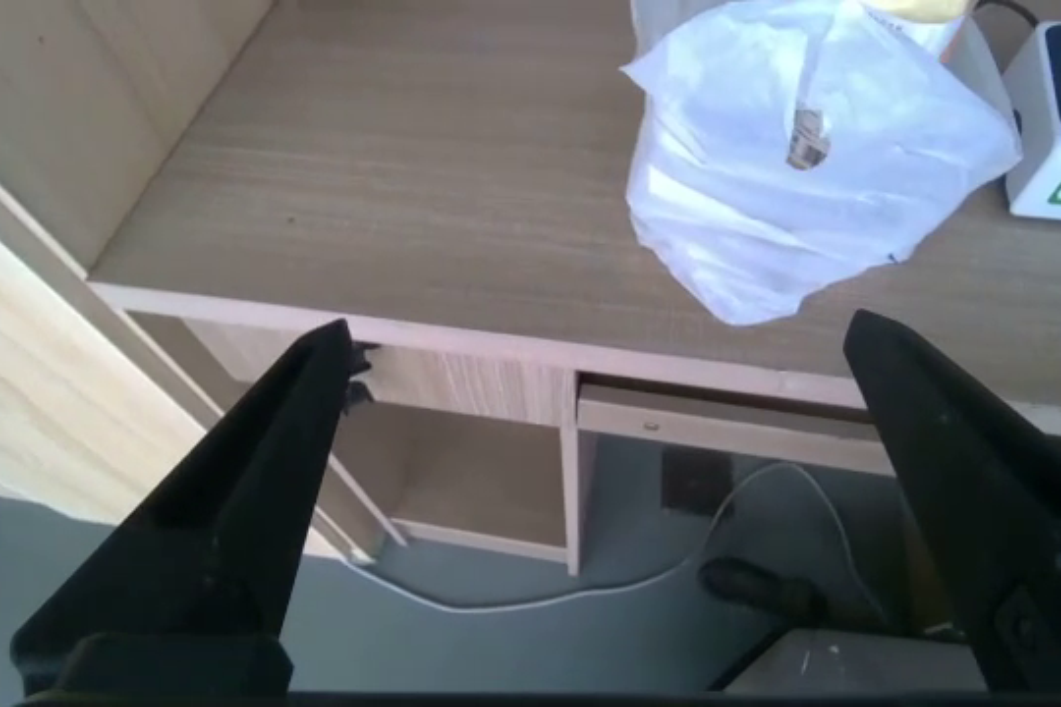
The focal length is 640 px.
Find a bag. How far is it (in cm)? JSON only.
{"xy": [822, 144], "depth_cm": 28.7}
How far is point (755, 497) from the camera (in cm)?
104.0
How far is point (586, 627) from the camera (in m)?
0.95
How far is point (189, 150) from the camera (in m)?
0.47
